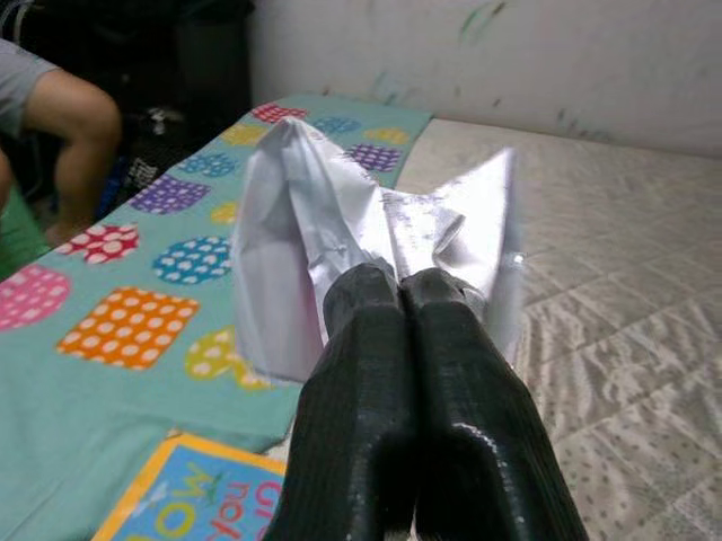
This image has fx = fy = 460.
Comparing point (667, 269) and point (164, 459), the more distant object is point (667, 269).
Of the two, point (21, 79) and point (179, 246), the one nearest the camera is point (179, 246).
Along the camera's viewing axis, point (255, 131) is 115.5 cm out.
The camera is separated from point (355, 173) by 12.9 cm.
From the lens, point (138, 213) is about 82.7 cm away.
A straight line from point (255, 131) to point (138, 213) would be 43.3 cm long.
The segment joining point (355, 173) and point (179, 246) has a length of 69.7 cm.
